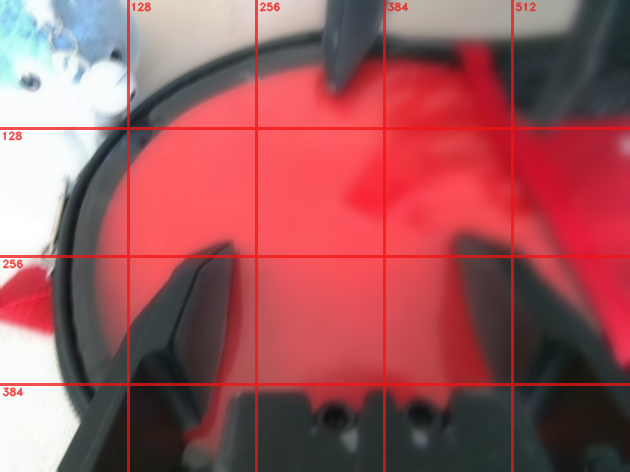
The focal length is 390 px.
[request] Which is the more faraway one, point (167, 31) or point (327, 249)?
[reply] point (167, 31)
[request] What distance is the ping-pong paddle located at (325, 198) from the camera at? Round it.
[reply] 5 inches
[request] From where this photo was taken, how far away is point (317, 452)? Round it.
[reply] 2 inches
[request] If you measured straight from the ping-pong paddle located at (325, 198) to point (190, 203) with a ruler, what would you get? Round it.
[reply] 2 inches
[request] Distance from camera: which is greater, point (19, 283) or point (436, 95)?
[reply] point (436, 95)
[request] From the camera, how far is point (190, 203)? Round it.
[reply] 5 inches
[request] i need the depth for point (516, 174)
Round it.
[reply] 5 inches
